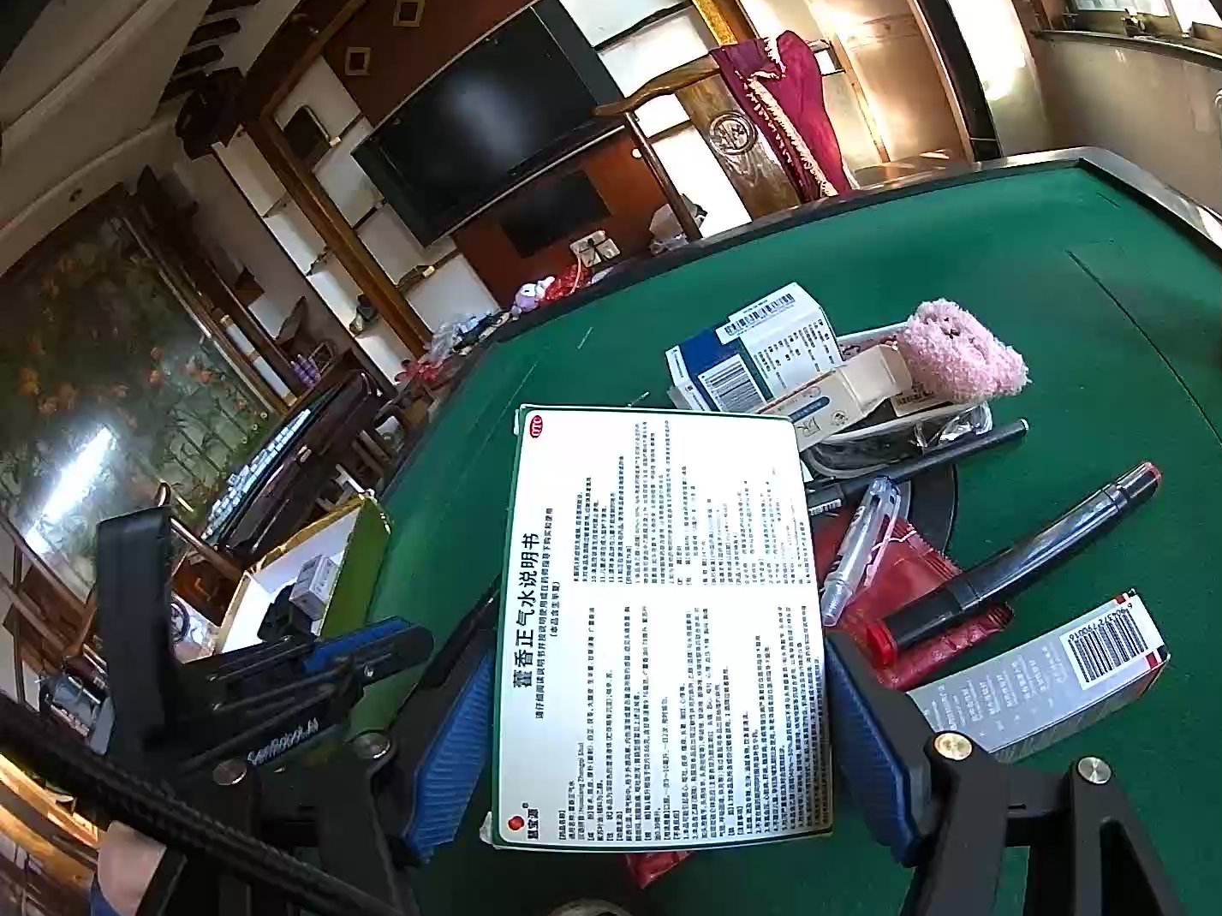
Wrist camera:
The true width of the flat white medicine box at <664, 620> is 0.068m.
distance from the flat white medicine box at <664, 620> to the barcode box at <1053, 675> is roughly 0.111m
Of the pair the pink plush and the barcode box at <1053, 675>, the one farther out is the pink plush.
